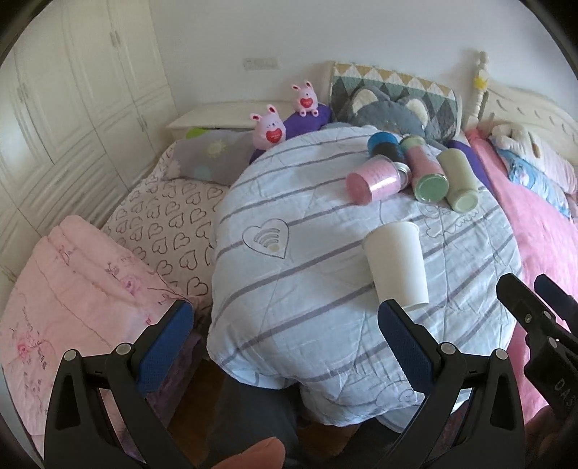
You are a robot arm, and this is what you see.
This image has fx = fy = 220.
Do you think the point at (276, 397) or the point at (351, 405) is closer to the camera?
point at (351, 405)

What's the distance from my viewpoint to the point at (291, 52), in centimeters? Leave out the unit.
99.1

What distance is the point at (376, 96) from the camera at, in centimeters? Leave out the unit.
79.6

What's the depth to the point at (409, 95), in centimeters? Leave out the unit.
77.9

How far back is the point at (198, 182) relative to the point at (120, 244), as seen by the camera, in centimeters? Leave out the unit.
20.2

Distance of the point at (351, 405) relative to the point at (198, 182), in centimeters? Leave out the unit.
116.4

